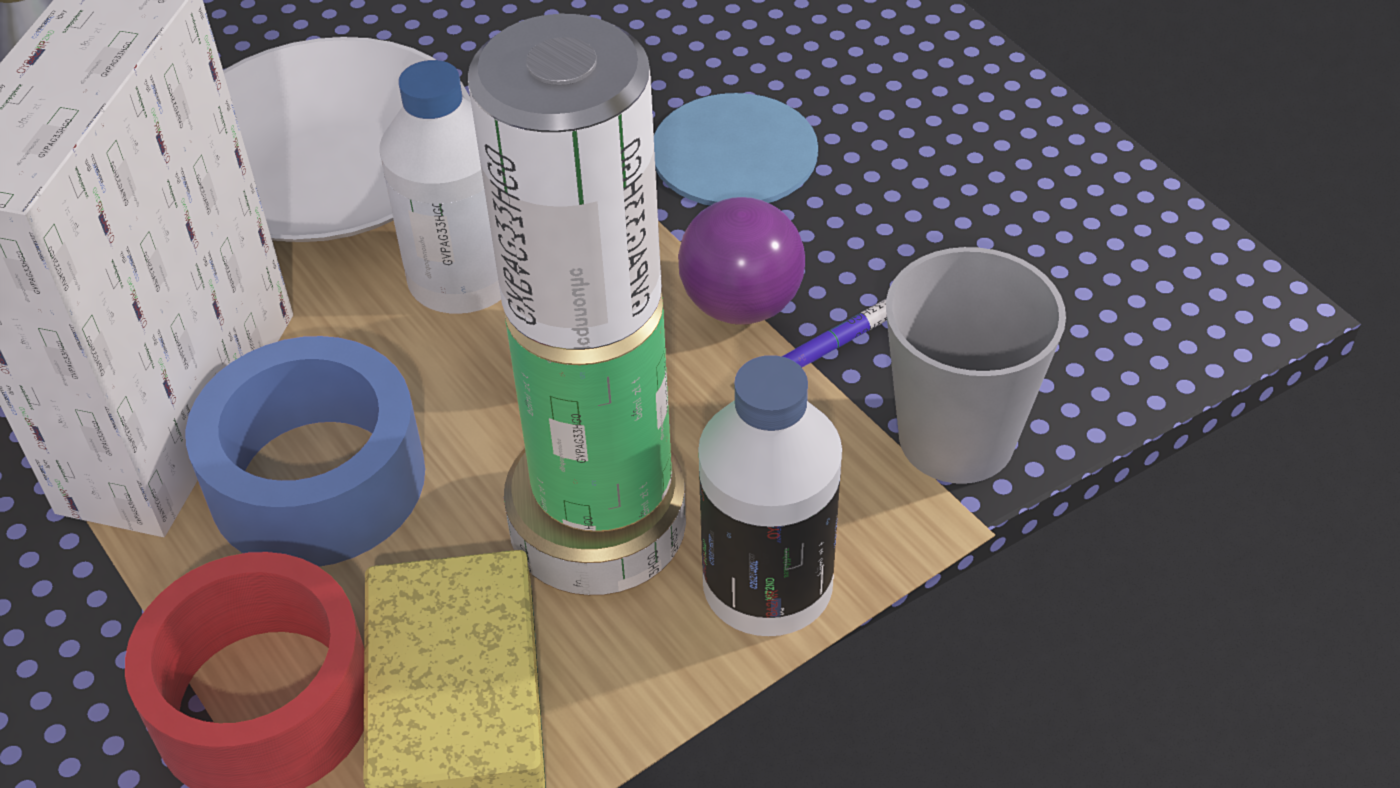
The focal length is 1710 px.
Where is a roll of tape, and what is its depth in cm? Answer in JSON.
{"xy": [223, 620], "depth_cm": 77.5}
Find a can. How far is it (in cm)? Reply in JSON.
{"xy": [569, 184], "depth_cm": 62.0}
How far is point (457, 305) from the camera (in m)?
0.92
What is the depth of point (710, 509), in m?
0.74
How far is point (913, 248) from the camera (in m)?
0.95
